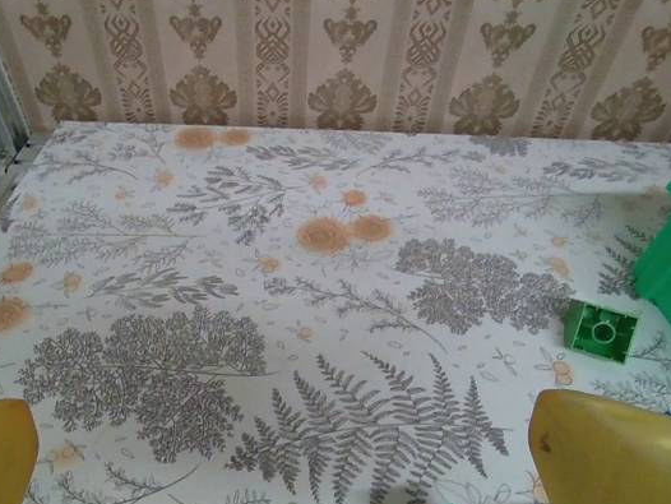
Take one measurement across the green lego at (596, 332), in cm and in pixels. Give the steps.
Physical span ≈ 3.1 cm
Opposite edges: (590, 354), (604, 307)
Span in pixels = sqrt((604 - 590)^2 + (354 - 307)^2) = 49 px
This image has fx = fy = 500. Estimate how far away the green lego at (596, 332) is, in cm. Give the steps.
Distance from the camera = focal length * physical span / span in pixels = 500 * 3.1 / 49 = 31.6 cm
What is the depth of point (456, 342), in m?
0.328
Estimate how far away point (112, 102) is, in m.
0.518
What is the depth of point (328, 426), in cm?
28.8
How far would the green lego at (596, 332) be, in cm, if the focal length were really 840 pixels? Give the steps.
Distance from the camera = focal length * physical span / span in pixels = 840 * 3.1 / 49 = 53.1 cm
